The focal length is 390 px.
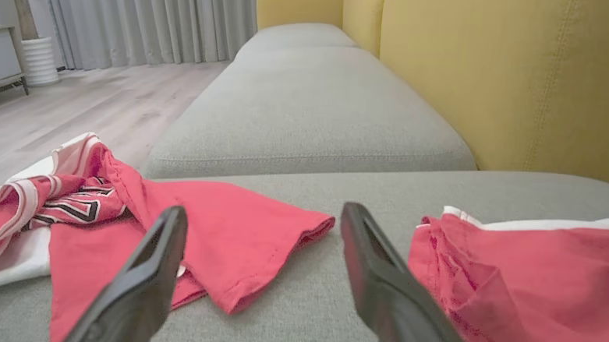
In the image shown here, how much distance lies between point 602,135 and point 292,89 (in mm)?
543

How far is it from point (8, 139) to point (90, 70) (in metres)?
2.004

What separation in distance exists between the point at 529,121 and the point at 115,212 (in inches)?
22.08

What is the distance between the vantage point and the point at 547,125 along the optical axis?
0.569m

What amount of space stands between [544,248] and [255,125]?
0.504 meters

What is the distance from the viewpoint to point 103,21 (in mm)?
3430

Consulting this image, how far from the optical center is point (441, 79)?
0.870 metres

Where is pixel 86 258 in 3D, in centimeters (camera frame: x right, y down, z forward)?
(-16.9, 6.8, 27.9)

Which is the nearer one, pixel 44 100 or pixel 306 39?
pixel 306 39

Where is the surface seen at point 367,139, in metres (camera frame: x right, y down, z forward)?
(0.100, -0.049, 0.634)

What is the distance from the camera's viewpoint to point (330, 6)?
8.597 ft

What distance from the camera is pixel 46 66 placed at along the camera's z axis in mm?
2872

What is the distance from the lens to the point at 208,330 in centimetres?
22.8

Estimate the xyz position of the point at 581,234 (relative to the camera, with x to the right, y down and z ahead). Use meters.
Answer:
(0.177, 0.041, 0.263)

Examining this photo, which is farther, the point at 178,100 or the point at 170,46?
the point at 170,46

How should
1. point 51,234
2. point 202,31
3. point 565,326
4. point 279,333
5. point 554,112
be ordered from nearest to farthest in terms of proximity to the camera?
point 565,326 < point 279,333 < point 51,234 < point 554,112 < point 202,31

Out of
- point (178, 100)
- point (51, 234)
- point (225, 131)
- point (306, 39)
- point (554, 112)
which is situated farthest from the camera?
point (178, 100)

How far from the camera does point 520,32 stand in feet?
1.914

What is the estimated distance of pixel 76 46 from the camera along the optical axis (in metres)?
3.481

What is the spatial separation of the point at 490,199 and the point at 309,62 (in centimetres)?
90.7

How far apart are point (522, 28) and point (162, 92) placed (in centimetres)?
231.9

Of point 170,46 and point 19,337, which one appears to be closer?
point 19,337

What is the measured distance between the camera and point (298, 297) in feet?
0.839
